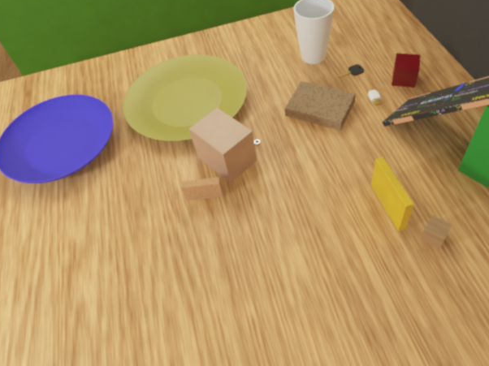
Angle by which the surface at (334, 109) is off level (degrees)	0 deg
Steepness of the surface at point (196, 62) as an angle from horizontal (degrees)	21 deg
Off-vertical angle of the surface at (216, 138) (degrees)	90 deg
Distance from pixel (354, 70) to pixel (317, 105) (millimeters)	134 millimetres
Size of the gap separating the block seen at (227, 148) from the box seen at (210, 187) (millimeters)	18 millimetres
